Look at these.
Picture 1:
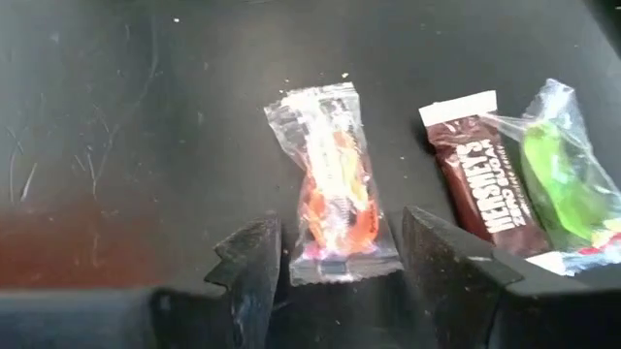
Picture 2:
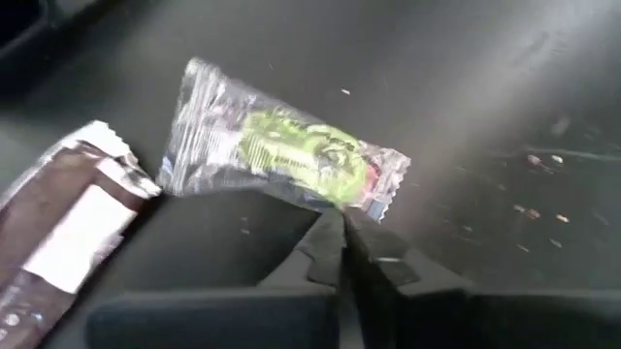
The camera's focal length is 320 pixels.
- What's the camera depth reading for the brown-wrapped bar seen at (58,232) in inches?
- About 3.4 in
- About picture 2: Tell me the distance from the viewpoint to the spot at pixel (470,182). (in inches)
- About 4.6 in
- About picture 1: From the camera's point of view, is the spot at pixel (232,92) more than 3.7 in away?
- Yes
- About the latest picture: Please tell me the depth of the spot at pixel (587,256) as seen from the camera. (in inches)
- About 4.6 in
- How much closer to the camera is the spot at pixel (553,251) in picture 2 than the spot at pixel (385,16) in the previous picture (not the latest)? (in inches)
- 1.3 in
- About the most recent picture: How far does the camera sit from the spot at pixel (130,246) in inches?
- About 4.0 in
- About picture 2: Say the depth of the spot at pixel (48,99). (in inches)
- About 4.2 in
